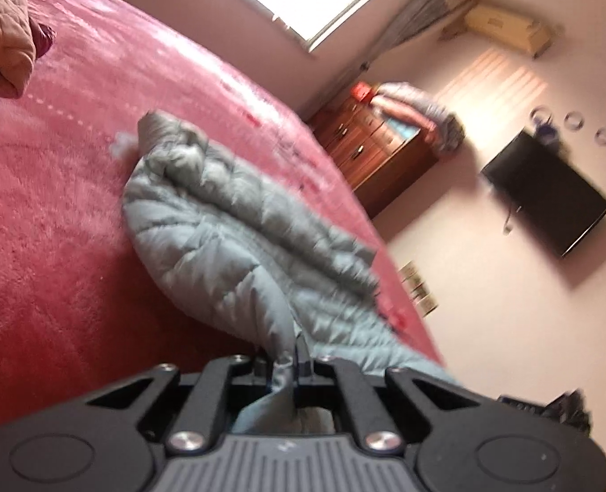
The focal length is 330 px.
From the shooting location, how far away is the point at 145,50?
2.248ft

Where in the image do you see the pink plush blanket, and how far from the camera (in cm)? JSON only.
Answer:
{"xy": [20, 220], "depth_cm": 19.7}

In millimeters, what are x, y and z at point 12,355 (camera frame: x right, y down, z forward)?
(-175, 63, 137)

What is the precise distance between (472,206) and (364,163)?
29.93 inches

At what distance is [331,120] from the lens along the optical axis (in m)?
2.633

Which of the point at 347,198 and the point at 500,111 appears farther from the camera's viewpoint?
the point at 500,111

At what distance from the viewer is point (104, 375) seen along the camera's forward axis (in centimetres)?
18.1

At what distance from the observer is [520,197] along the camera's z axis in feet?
4.823

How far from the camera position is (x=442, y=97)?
88.45 inches

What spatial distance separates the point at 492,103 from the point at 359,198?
46.63 inches

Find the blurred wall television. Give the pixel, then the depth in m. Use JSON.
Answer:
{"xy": [550, 194], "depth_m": 1.337}

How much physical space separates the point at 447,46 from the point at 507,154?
1.477m

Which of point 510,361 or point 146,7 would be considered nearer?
point 510,361

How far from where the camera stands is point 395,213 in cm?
217.8

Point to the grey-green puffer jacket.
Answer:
(216, 220)

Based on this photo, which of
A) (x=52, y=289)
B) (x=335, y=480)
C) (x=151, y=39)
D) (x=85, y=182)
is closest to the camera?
(x=335, y=480)

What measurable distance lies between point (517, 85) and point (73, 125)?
8.119ft

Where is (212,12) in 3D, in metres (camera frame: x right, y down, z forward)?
(-0.669, -1.825, 2.058)

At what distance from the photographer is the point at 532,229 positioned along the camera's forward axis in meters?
1.452

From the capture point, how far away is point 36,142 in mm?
262
